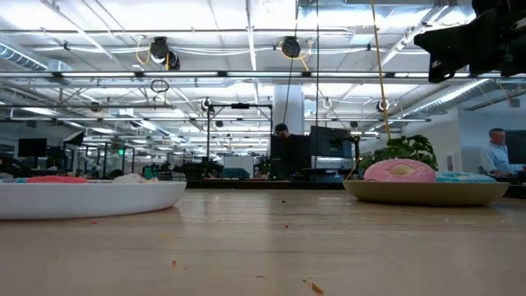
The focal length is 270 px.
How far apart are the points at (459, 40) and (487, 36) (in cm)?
2.8
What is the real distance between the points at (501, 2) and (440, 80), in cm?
11.1
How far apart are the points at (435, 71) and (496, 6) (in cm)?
10.9
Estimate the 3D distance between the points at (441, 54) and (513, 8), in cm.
8.8
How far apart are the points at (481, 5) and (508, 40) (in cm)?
7.8
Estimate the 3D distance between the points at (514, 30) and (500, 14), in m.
0.062
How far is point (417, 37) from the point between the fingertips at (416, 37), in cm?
0.4
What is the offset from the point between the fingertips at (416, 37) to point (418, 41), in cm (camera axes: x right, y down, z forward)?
0.1, 0.7, -0.3
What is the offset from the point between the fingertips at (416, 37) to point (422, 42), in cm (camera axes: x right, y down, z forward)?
0.5, 0.9, -0.5
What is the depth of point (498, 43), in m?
0.314
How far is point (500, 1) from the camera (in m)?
0.337
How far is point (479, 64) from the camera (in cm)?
36.0
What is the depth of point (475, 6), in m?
0.372
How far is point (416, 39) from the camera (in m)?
0.347
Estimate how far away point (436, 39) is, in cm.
34.0
